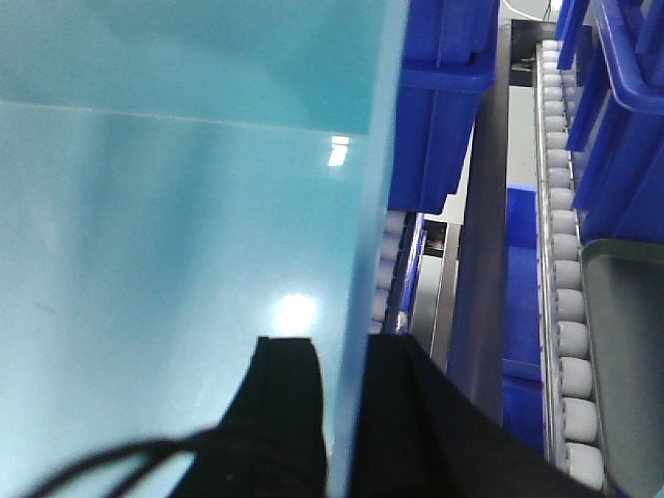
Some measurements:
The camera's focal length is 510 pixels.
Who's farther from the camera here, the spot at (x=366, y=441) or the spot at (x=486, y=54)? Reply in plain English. The spot at (x=486, y=54) is deeper.
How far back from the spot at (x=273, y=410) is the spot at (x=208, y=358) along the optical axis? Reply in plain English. Roughly 12.2 cm farther from the camera.
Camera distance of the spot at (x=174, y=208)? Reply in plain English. Close to 21.6 cm.
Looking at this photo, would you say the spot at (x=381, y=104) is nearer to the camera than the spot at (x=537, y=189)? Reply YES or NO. YES
